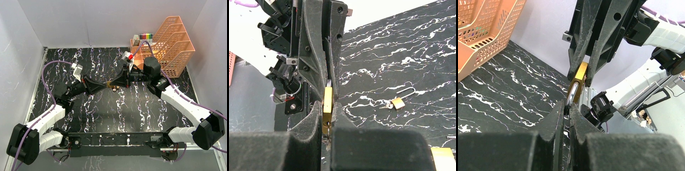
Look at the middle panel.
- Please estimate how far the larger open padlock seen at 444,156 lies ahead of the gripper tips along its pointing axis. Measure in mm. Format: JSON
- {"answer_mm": 11}
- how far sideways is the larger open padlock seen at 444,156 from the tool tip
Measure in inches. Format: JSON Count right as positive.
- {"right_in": 9.4}
